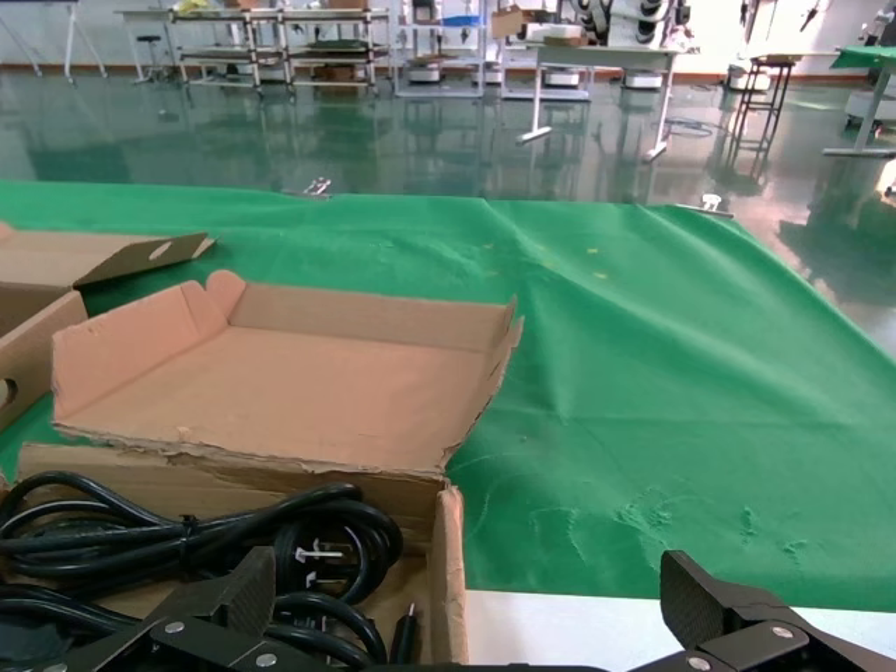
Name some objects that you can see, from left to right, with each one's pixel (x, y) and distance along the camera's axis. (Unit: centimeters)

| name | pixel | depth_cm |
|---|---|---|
| open cardboard box | [41, 272] | 44.8 |
| black power cable | [107, 543] | 24.3 |
| metal stool | [153, 73] | 518.6 |
| open cardboard box | [231, 394] | 34.0 |
| metal shelf rack | [249, 53] | 485.1 |
| metal shelf rack | [363, 52] | 473.5 |
| metal shelf rack | [406, 30] | 471.9 |
| white folding table | [501, 627] | 23.2 |
| open cardboard box | [508, 21] | 315.2 |
| white folding table | [548, 55] | 294.9 |
| metal shelf rack | [573, 94] | 438.4 |
| open cardboard box | [577, 41] | 281.6 |
| green tablecloth | [669, 382] | 38.5 |
| metal stool | [748, 94] | 403.5 |

